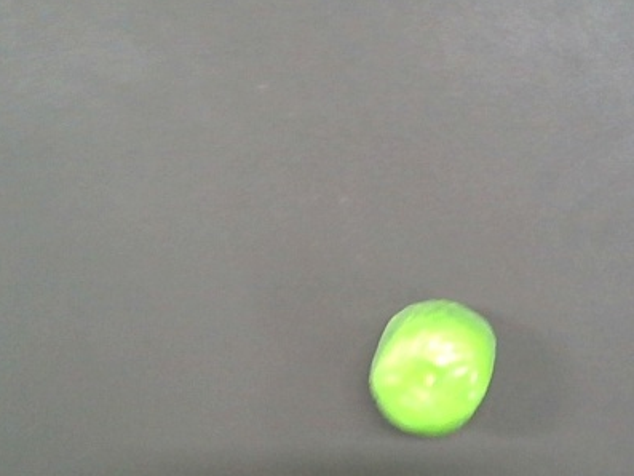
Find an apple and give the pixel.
(430, 366)

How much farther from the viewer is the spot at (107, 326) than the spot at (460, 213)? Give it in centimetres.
5.6

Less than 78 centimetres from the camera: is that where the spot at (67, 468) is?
yes

